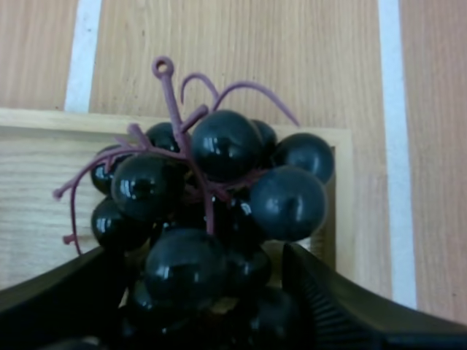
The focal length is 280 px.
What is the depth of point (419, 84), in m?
0.148
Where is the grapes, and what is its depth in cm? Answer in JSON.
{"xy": [222, 145], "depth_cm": 7.6}
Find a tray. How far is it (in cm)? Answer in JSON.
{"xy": [44, 189], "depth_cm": 12.6}
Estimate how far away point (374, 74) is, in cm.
14.8
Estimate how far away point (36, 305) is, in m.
0.067
